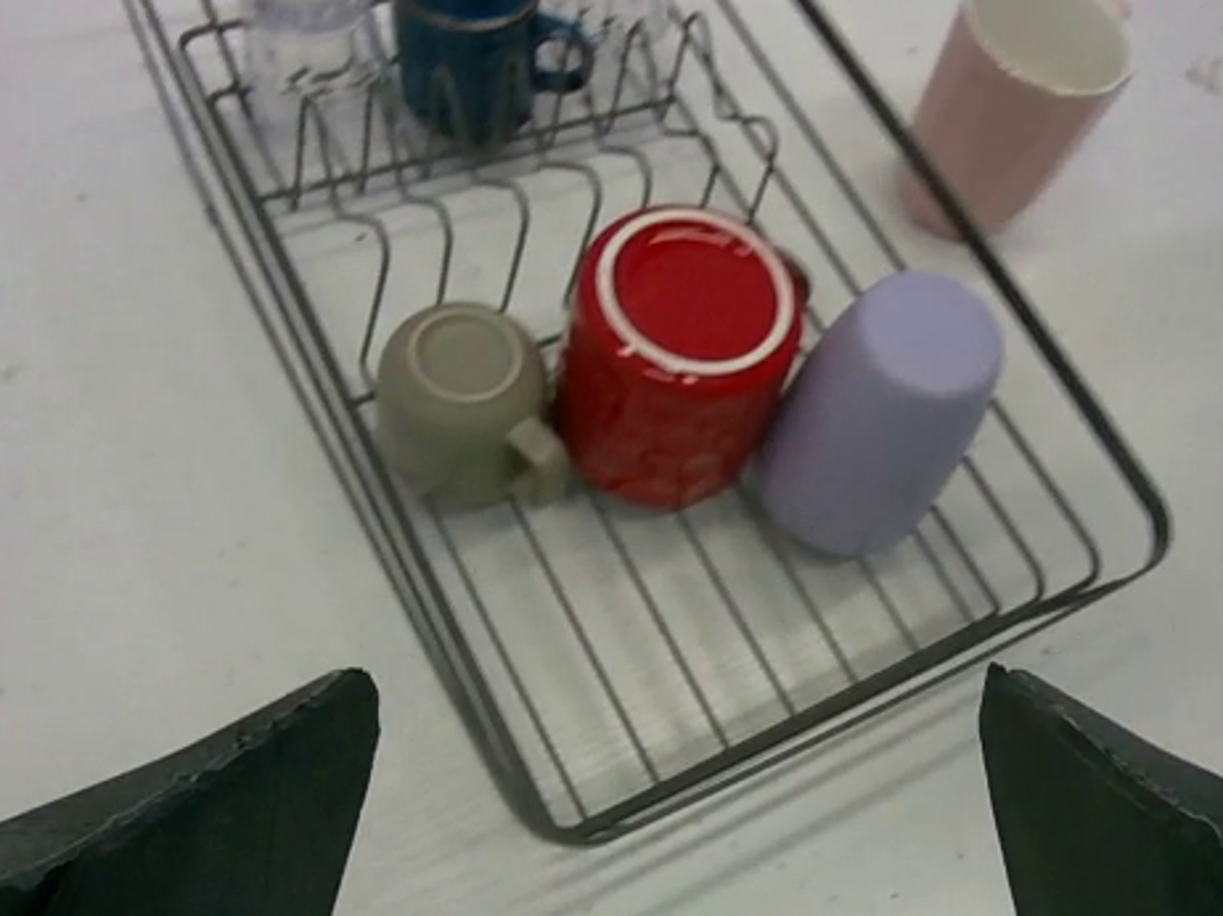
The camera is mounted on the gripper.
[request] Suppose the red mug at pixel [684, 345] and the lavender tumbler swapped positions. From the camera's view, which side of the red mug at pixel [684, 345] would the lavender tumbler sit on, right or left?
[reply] left
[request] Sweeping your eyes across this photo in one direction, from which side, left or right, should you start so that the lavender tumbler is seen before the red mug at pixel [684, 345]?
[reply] right
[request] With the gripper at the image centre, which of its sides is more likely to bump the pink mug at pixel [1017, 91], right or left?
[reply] right
